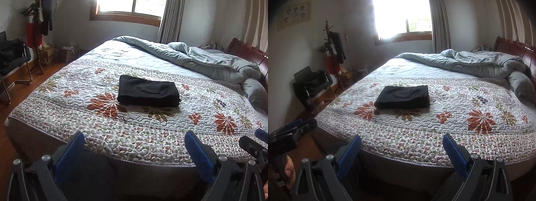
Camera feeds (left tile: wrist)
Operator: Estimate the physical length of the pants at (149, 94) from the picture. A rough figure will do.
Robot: It's 0.29 m long.
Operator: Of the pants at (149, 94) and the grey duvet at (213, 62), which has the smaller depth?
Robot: The pants is closest.
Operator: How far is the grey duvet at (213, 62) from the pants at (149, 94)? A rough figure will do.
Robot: ~0.93 m
